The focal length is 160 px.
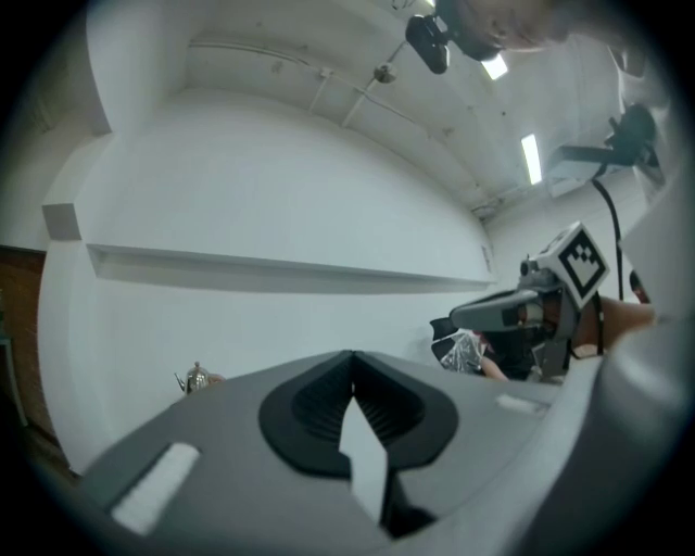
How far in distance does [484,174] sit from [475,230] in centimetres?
94.7

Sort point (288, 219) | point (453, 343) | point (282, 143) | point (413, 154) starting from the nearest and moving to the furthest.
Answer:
point (288, 219) < point (282, 143) < point (453, 343) < point (413, 154)

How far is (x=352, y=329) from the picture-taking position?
96.0 centimetres

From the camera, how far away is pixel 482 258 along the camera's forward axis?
7.322ft

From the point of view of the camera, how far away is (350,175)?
1084 mm

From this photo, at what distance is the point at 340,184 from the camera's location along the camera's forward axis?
1014 millimetres

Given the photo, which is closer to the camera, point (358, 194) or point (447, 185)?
point (358, 194)

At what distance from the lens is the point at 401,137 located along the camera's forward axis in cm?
137.5

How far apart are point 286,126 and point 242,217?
849 millimetres

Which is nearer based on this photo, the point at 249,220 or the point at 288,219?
the point at 249,220

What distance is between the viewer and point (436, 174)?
1835mm

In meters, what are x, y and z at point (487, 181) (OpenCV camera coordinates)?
(2.274, -1.503, 1.960)

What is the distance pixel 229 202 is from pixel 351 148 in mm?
1086

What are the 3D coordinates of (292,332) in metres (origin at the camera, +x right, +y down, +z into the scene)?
(-0.273, 0.298, 0.792)

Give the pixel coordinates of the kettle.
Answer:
[196,377]

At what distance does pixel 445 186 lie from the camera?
2030 millimetres

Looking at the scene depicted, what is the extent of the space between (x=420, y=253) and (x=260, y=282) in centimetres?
116.3

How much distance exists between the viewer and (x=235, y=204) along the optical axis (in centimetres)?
65.5
